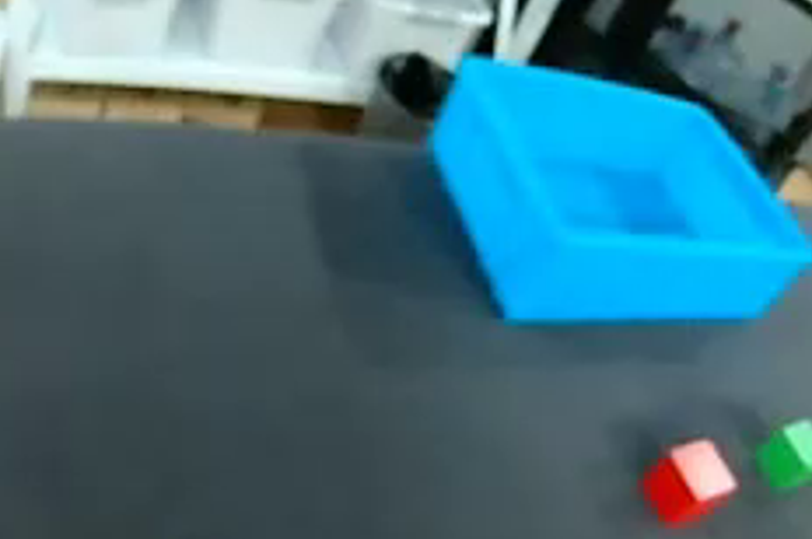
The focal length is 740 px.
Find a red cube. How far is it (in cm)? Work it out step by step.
Position in the image: (691, 481)
Opposite edges: (651, 504), (723, 461)
Size in the image = sqrt((723 - 651)^2 + (504 - 461)^2) = 84 px
True size: about 4.3 cm
Distance = focal length * true size / size in the image = 740 * 4.3 / 84 = 37.9 cm
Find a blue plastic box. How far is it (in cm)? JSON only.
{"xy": [614, 204], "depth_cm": 54.2}
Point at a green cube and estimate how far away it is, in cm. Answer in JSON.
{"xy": [792, 456], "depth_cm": 40.0}
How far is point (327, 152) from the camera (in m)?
0.44
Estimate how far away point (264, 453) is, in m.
0.29
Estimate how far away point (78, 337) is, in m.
0.28
